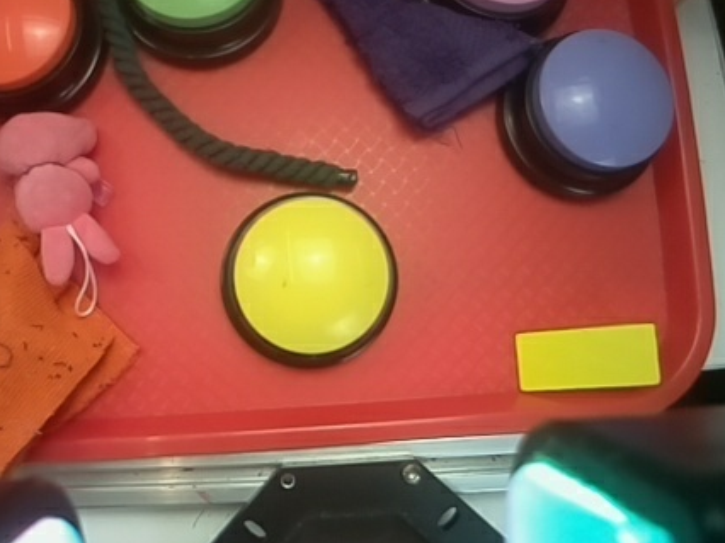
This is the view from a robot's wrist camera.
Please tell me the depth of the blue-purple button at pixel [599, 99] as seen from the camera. approx. 285 mm
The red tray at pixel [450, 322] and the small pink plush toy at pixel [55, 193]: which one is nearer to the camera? the small pink plush toy
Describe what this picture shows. A red tray seen from above holds several colourful domed buttons, a dark rope, a pink plush toy, orange and purple cloths and a yellow rectangular block, with parts of a gripper at the bottom edge.
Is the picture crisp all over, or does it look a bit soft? It looks a bit soft, especially towards the bottom edge.
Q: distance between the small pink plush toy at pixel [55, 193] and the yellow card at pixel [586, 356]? approx. 271 mm
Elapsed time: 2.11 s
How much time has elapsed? 2.11 s have elapsed.
